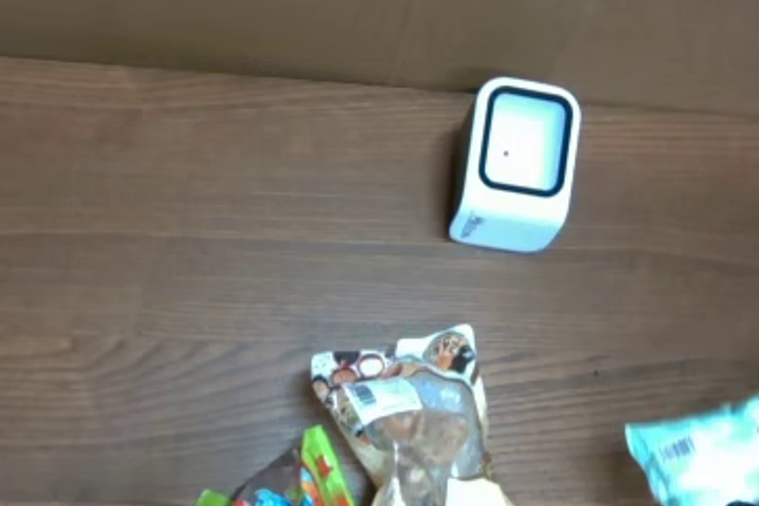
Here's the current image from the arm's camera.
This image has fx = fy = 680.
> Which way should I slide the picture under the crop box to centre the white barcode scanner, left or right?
left
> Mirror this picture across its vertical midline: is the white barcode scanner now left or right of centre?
left
